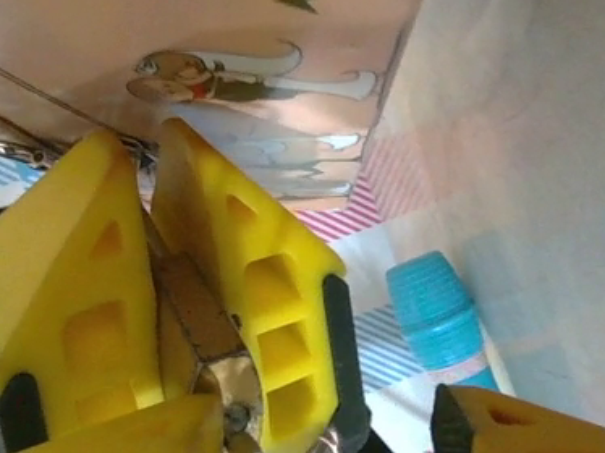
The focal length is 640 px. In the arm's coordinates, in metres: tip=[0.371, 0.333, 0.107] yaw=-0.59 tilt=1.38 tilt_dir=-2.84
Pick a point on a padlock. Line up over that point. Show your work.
Padlock: at (194, 321)
Going straight down, the gripper lands at: (326, 423)
Offset right in the picture ≈ -0.019 m
Offset up in the picture ≈ 0.002 m
Picture right, in the arm's axes = (cos(yaw), sin(yaw)) = (cos(-0.59), sin(-0.59)) = (0.831, -0.556)
Picture up, in the arm's axes = (-sin(yaw), cos(yaw)) = (0.556, 0.831)
Move = offset right * picture right + offset up * picture up = -0.019 * (0.831, -0.556) + 0.002 * (0.556, 0.831) = (-0.015, 0.012) m
Target = tip + move = (0.371, 0.333) + (-0.015, 0.012) = (0.356, 0.345) m
Distance to move = sqrt((-0.015)^2 + 0.012^2) = 0.019 m
Lined up already (within 0.02 m)? 0.019 < 0.02, so yes
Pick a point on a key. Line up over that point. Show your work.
Key: at (246, 429)
Going straight down, the gripper lands at: (326, 423)
Offset right in the picture ≈ -0.002 m
Offset up in the picture ≈ -0.005 m
Picture right, in the arm's axes = (cos(yaw), sin(yaw)) = (cos(-0.59), sin(-0.59)) = (0.831, -0.556)
Picture up, in the arm's axes = (-sin(yaw), cos(yaw)) = (0.556, 0.831)
Move = offset right * picture right + offset up * picture up = -0.002 * (0.831, -0.556) + (-0.005) * (0.556, 0.831) = (-0.004, -0.003) m
Target = tip + move = (0.371, 0.333) + (-0.004, -0.003) = (0.367, 0.330) m
Distance to move = sqrt((-0.004)^2 + (-0.003)^2) = 0.005 m
Lined up already (within 0.02 m)? 0.005 < 0.02, so yes
